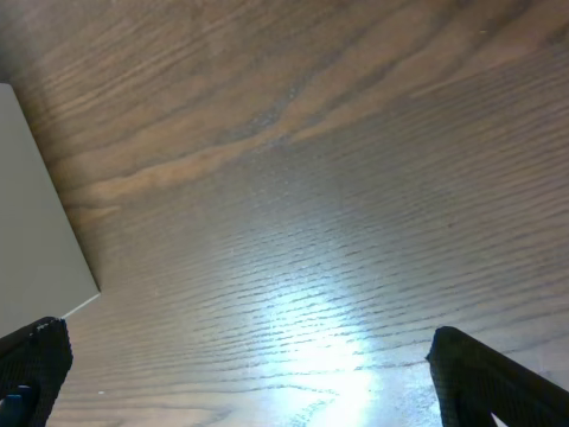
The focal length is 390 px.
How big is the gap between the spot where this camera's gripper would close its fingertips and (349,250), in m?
0.17

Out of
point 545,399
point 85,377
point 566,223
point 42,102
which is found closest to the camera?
point 545,399

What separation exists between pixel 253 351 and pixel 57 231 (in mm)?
178

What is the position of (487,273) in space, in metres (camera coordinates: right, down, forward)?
(0.120, 0.036, 0.241)

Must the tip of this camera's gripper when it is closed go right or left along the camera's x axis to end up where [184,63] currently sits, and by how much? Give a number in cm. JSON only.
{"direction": "left", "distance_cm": 5.8}

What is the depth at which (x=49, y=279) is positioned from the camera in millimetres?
264

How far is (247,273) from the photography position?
275 mm

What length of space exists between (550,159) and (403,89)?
87 millimetres

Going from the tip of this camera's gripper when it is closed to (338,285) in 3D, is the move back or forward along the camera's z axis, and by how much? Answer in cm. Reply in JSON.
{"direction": "forward", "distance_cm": 16.8}

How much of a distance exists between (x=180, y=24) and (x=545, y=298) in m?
0.28

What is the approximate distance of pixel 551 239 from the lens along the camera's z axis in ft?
0.76

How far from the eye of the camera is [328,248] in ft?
0.85

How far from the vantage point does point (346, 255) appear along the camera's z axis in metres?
0.26

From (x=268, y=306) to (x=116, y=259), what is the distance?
0.421ft

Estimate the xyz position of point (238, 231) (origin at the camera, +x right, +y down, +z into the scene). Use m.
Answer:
(-0.033, 0.013, 0.270)

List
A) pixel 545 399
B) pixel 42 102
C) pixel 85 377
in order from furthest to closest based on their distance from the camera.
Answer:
pixel 85 377, pixel 42 102, pixel 545 399

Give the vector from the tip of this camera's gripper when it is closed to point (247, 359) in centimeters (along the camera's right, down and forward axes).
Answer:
(-1.9, 7.7, 19.7)

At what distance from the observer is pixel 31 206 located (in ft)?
0.88

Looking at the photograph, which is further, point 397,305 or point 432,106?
point 397,305

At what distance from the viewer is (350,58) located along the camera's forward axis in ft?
0.76

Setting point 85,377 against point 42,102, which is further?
point 85,377

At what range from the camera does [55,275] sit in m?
0.27

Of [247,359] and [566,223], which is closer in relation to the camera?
[566,223]

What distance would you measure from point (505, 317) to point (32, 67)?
372mm

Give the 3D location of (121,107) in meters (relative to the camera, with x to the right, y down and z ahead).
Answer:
(-0.118, -0.077, 0.268)

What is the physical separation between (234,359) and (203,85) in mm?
203

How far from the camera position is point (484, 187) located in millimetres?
232
